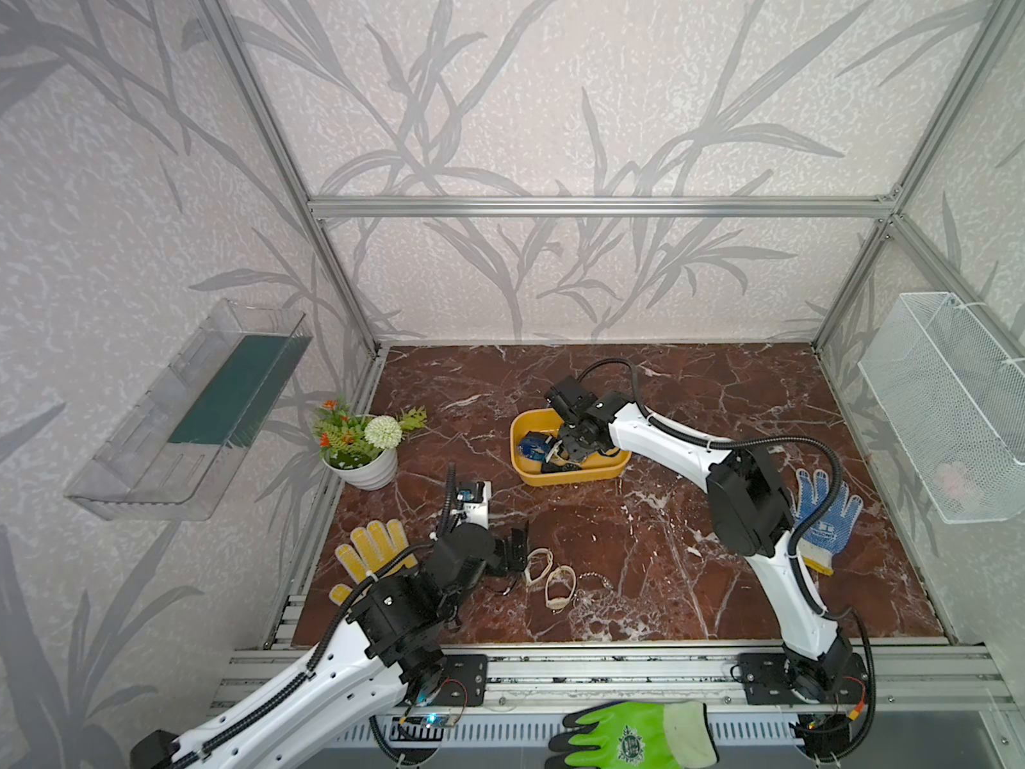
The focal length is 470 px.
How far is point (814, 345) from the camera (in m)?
1.248
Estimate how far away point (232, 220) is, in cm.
78.5
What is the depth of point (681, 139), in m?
0.889
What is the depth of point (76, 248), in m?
0.536
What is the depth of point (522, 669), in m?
0.776
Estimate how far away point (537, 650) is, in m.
0.791
